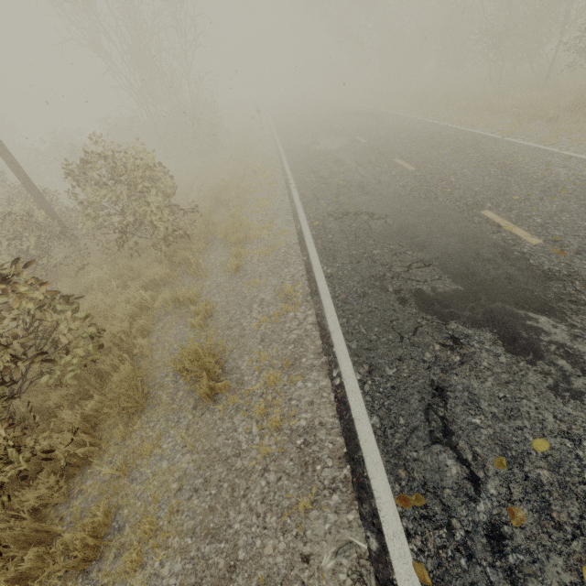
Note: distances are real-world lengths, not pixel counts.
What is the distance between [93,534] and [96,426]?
1672 millimetres

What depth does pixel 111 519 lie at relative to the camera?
10.4 feet

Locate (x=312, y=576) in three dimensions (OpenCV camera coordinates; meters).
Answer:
(0.17, 2.40, 2.48)

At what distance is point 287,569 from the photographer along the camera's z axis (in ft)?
8.39

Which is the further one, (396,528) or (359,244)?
(359,244)

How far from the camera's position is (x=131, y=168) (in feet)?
25.6

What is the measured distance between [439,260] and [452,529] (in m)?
3.92

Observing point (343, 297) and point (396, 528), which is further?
point (343, 297)

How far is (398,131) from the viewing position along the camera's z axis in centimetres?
1330

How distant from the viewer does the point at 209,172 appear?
1518 centimetres

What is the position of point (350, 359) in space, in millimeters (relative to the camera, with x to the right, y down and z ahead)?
(779, 904, 3990)

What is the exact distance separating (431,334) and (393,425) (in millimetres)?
1408

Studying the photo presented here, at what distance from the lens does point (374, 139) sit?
1295 centimetres

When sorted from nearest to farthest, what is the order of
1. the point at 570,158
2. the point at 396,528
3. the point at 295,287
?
1. the point at 396,528
2. the point at 295,287
3. the point at 570,158

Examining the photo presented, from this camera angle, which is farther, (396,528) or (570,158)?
(570,158)

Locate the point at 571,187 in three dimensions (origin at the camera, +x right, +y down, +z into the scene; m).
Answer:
(5.89, -2.23, 6.19)

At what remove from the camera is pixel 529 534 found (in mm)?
2258

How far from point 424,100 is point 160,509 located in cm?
2311

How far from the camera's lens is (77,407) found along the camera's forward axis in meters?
4.34

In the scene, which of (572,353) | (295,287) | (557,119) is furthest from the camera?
(557,119)

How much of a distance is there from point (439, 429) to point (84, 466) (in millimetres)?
4388

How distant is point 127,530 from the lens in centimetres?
307

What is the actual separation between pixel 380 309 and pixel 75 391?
16.5ft
